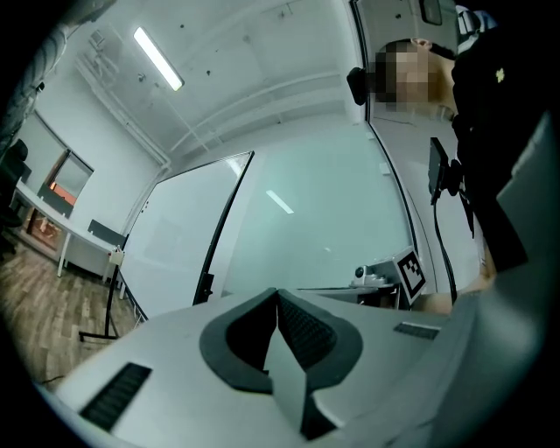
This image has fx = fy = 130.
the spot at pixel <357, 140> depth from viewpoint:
757 mm
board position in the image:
<178, 232>
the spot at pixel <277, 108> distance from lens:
1611 mm
